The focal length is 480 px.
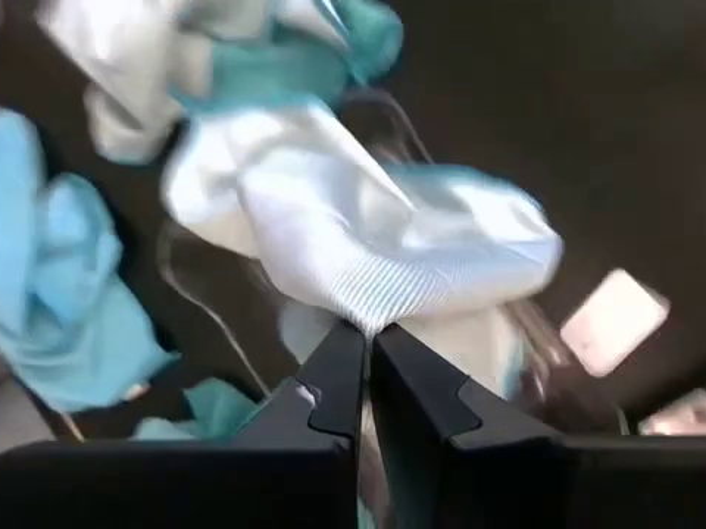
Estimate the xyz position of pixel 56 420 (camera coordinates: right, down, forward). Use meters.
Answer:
(-0.273, 0.144, 0.425)

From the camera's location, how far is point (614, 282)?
34.6 cm

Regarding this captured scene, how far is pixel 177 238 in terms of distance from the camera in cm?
39.5

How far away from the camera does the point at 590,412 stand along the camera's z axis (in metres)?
0.353

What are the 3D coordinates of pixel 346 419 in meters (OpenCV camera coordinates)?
(-0.001, 0.020, 0.062)

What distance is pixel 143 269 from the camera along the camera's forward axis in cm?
40.2

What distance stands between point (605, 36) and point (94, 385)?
475 mm

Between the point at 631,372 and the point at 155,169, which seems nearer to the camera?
the point at 631,372

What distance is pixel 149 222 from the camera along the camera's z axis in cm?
39.9

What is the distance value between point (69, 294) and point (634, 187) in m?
0.435

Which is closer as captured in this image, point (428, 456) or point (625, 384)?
point (428, 456)

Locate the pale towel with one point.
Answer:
(374, 300)

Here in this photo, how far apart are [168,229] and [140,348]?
0.103m

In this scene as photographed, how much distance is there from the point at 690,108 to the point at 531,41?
115 millimetres

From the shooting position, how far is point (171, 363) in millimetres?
403

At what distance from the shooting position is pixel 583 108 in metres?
0.342

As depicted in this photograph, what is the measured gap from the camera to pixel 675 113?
0.333 meters

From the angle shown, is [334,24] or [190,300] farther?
[190,300]
